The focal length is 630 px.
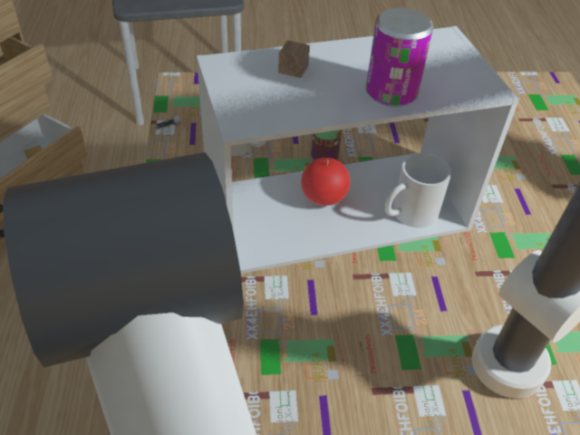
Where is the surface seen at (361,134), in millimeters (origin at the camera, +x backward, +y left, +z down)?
(-1254, -141, -164)

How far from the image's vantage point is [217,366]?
0.339 meters

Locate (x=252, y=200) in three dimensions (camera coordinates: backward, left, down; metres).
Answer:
(-1.103, 0.065, -0.029)

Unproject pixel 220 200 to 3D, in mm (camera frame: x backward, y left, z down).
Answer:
(-326, 36, -9)

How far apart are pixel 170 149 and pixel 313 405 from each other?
57.7 centimetres

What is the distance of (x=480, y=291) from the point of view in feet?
3.272

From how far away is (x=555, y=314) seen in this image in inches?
29.09

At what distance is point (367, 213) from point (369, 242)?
0.218 ft

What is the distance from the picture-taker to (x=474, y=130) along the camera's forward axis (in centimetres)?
100.4

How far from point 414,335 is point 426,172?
0.295 m

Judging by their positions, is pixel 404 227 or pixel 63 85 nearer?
pixel 404 227

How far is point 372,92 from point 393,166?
335mm

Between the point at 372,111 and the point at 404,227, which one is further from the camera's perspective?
the point at 404,227

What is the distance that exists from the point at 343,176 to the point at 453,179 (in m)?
0.200

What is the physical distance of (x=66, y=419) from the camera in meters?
1.599

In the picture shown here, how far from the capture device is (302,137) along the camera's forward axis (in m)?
1.240

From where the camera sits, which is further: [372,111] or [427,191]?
[427,191]

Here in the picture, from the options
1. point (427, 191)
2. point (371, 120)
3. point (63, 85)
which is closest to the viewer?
point (371, 120)

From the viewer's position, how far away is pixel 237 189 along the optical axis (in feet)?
3.675

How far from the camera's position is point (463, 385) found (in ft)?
2.895

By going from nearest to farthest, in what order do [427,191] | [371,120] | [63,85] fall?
[371,120]
[427,191]
[63,85]

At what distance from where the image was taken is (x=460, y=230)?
1081 millimetres

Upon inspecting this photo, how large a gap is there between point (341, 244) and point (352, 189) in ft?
0.435
